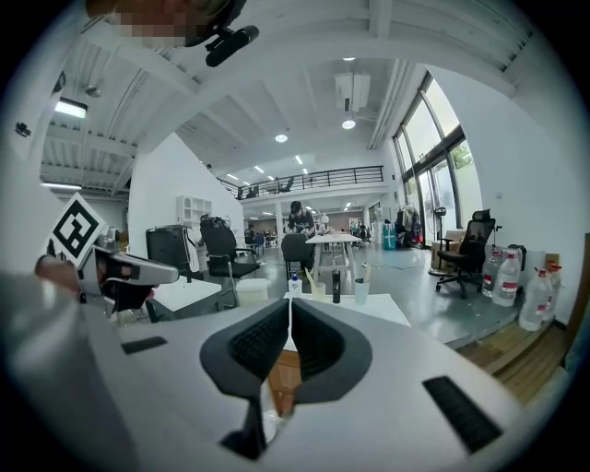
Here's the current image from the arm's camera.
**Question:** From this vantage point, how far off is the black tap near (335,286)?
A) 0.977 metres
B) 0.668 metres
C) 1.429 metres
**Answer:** B) 0.668 metres

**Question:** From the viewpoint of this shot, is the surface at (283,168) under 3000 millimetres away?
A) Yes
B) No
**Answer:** B) No

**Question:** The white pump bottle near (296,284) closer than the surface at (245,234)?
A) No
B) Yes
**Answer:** B) Yes

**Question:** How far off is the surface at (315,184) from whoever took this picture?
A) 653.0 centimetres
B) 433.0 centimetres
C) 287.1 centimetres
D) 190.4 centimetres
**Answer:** A) 653.0 centimetres

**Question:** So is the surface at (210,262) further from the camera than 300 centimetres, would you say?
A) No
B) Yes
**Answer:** A) No

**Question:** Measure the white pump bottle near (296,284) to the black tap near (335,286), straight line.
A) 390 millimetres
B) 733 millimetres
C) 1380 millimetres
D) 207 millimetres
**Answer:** D) 207 millimetres

